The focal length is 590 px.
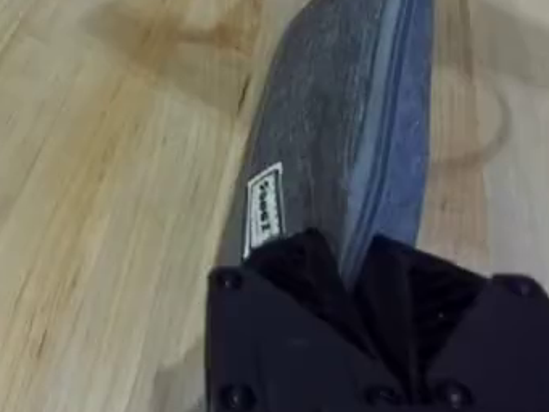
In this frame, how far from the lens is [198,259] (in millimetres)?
267

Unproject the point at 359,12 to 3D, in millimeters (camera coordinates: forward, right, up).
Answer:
(252, 35, 81)

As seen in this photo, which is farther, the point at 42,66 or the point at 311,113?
the point at 42,66

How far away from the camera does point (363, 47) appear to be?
0.240 metres

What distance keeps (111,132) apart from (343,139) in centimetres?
13.3

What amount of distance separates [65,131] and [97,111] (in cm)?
2.1

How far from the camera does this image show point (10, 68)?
12.04 inches

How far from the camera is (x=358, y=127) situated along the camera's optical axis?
0.221 m

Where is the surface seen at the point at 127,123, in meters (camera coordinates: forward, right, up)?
(0.302, -0.077, 0.044)

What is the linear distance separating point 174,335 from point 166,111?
126 millimetres

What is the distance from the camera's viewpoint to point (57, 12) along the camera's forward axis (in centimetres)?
33.7

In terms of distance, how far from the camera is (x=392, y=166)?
21.5 cm

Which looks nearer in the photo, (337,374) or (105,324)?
(337,374)

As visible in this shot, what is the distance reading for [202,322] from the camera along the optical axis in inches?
9.86

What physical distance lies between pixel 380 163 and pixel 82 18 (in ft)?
0.722

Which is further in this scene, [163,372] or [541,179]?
[541,179]

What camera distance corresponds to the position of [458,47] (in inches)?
15.55

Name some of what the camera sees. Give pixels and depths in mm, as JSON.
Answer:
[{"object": "bag", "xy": [345, 131], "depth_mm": 223}]
